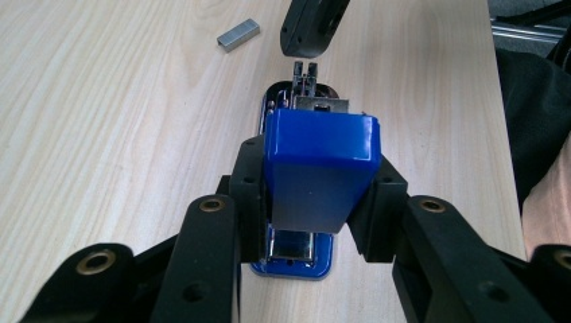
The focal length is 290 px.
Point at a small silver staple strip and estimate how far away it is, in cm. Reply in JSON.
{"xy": [240, 34], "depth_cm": 24.2}
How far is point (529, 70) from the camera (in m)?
0.257
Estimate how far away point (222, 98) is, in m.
0.225
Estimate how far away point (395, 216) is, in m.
0.076
